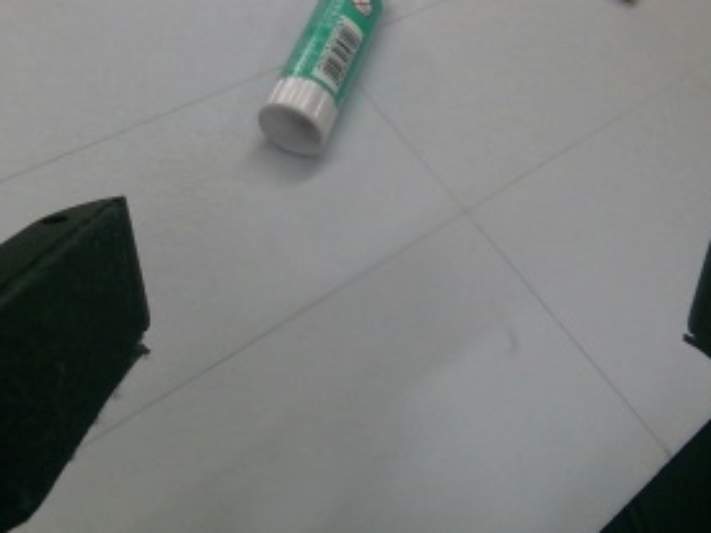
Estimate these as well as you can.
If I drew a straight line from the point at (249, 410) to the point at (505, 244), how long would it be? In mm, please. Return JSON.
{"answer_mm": 106}
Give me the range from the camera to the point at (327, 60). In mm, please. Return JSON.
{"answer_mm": 200}
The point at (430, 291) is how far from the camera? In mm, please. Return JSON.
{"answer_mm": 192}
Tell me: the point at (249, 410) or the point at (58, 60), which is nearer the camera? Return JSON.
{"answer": "point at (249, 410)"}
